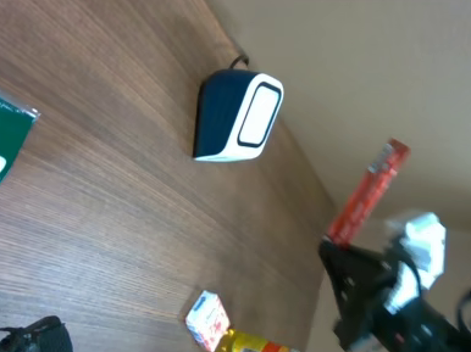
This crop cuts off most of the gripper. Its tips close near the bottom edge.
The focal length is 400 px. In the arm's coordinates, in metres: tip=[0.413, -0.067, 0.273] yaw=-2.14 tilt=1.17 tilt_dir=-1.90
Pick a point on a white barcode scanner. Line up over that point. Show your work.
White barcode scanner: at (240, 94)
Where the gripper would land: left of the image
Gap right in the image: about 0.336 m
Gap up in the image: about 0.065 m
Image right, in the arm's axes = (cos(yaw), sin(yaw)) = (cos(-2.14), sin(-2.14)) = (-0.539, -0.842)
Image up, in the arm's axes = (-sin(yaw), cos(yaw)) = (0.842, -0.539)
Move = gap right * image right + gap up * image up = 0.336 * (-0.539, -0.842) + 0.065 * (0.842, -0.539) = (-0.126, -0.318) m
Target = tip + move = (0.413, -0.067) + (-0.126, -0.318) = (0.287, -0.385) m
Length of the move = sqrt((-0.126)^2 + (-0.318)^2) = 0.342 m
Lined up already (within 0.02 m)? 0.342 >= 0.02, so no
